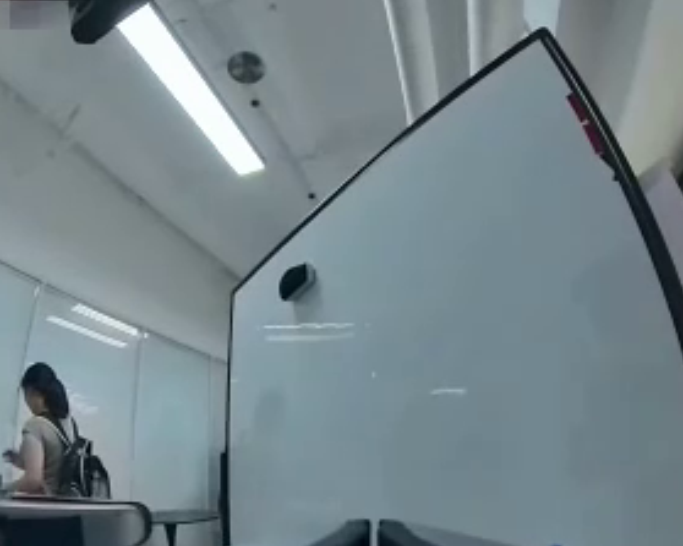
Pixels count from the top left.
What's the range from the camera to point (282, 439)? 84.3 cm
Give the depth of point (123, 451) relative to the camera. 272.7 cm
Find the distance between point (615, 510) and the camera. 27.8 cm
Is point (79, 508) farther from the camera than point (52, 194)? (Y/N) N
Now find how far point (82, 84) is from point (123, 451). 289.9 cm
